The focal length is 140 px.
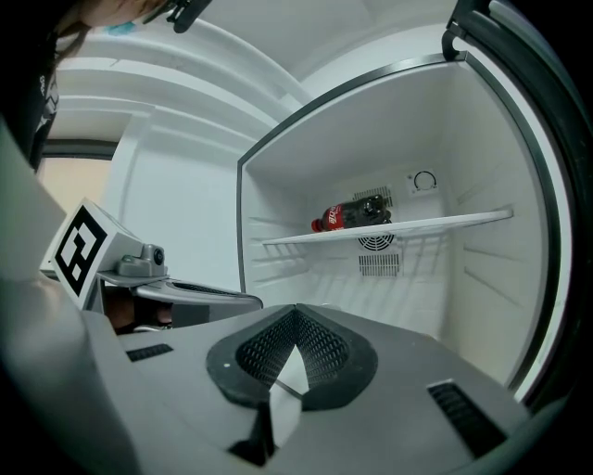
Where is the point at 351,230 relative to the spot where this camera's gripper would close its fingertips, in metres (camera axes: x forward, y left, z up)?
(0.051, -0.071, 0.061)

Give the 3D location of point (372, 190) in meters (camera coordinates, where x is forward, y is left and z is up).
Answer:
(0.288, -0.174, 0.106)

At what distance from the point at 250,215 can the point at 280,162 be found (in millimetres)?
117

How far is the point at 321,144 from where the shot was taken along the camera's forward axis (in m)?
0.204

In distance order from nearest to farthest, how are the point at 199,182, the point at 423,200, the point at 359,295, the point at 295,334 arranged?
the point at 295,334, the point at 423,200, the point at 359,295, the point at 199,182

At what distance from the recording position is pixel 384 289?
0.894 feet

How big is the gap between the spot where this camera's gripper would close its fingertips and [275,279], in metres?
0.189

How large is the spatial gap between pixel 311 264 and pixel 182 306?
1.094 ft

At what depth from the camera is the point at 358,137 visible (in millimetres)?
184

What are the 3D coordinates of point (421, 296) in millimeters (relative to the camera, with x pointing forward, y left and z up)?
(221, -258, -123)

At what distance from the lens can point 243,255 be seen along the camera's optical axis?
0.801ft

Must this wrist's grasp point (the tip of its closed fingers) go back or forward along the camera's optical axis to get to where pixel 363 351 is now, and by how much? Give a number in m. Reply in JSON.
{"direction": "back", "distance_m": 0.060}

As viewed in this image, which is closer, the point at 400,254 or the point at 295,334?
the point at 295,334

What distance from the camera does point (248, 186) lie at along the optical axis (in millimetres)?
260

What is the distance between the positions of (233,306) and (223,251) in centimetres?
78.9

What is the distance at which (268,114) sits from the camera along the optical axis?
2.717 ft

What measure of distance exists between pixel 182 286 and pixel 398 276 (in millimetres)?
366

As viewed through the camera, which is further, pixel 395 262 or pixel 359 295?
pixel 359 295

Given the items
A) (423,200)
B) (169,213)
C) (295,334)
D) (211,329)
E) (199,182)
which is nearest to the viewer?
(211,329)

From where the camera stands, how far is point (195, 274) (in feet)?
2.168

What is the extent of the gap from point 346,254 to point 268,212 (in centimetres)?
21.1

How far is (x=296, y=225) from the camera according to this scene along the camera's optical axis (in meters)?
0.356

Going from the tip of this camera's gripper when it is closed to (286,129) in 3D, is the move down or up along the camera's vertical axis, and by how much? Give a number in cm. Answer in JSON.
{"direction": "up", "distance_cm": 21.2}

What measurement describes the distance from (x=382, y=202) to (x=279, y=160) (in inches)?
7.66

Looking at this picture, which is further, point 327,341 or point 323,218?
point 323,218

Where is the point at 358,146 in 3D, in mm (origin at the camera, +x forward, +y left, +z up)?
(204, -105, 156)

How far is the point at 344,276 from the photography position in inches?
13.29
